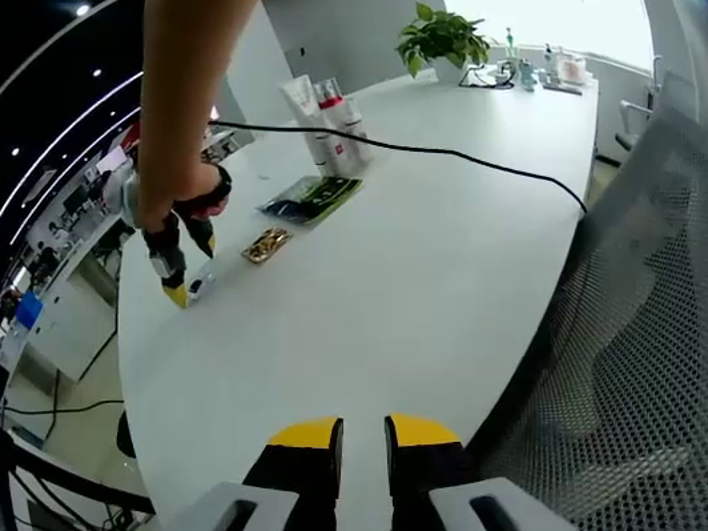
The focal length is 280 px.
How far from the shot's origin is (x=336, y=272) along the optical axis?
0.291 meters

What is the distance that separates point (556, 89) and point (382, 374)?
1.148 meters

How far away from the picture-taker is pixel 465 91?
0.773 meters

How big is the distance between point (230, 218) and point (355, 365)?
0.411m

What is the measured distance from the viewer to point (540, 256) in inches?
8.77

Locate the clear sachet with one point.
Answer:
(198, 286)

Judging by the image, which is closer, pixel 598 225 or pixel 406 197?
pixel 598 225

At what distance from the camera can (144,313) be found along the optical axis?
0.378 meters

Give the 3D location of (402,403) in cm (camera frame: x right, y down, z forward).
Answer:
(3.3, 9.4, 17.4)

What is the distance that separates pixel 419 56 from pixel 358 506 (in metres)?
1.333

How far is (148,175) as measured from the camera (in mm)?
186

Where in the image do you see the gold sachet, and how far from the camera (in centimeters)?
(266, 244), 37.5 centimeters

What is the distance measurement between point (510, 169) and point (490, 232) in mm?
146

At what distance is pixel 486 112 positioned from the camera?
1.815ft

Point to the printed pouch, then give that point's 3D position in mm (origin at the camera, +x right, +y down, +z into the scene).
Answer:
(310, 197), at (-67, -106, 427)

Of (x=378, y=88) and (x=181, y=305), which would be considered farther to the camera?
(x=378, y=88)

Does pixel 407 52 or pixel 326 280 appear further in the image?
pixel 407 52

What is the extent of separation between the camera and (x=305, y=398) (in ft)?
0.650

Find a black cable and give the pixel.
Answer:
(453, 152)

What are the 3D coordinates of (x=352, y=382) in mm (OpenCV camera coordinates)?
(-2, 87, 197)

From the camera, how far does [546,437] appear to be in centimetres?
12.0
